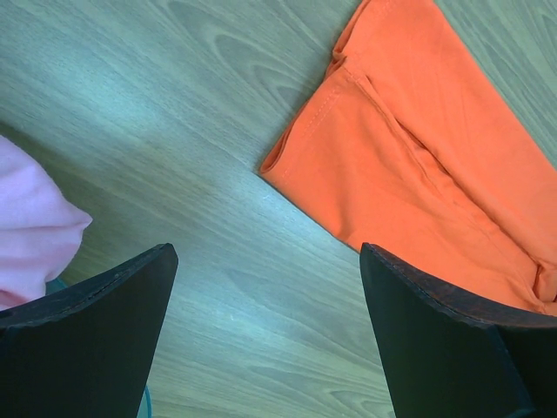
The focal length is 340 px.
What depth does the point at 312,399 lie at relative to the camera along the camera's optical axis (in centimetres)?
33.2

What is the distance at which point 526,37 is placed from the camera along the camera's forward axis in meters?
0.353

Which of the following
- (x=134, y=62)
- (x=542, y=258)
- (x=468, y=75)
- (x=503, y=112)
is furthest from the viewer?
(x=542, y=258)

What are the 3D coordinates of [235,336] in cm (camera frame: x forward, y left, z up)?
(28.8, 3.9, -10.4)

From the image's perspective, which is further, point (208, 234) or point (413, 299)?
point (208, 234)

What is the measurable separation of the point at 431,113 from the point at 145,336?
313mm

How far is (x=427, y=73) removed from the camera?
0.312m

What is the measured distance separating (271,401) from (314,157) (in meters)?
0.227

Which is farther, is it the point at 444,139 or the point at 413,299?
the point at 444,139

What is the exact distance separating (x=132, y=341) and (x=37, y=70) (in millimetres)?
191

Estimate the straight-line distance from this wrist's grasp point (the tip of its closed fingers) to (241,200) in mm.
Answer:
125

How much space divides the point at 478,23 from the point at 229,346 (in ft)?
1.245

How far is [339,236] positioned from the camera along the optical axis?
0.308 meters

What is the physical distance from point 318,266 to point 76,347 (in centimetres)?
24.3

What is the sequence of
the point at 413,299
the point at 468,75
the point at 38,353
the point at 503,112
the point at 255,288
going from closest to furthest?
the point at 38,353 → the point at 413,299 → the point at 255,288 → the point at 468,75 → the point at 503,112

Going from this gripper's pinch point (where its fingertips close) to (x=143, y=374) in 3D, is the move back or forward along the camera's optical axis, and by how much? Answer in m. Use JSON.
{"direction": "back", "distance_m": 0.033}

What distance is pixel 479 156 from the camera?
0.357m

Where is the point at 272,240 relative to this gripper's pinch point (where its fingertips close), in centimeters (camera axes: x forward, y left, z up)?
(13.6, 0.1, -0.6)

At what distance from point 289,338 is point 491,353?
0.266 meters

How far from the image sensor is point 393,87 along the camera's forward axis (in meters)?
0.302

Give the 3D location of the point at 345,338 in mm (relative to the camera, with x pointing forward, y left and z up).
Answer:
(334, -64, -122)

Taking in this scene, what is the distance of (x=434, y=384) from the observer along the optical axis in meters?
0.082

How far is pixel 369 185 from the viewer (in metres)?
0.311

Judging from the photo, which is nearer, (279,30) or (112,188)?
(112,188)

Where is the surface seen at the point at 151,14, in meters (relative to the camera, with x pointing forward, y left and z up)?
(0.224, 0.086, 0.132)

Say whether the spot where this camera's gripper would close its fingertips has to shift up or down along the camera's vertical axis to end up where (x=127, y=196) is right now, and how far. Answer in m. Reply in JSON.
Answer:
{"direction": "up", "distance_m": 0.029}

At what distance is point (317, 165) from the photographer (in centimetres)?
28.7
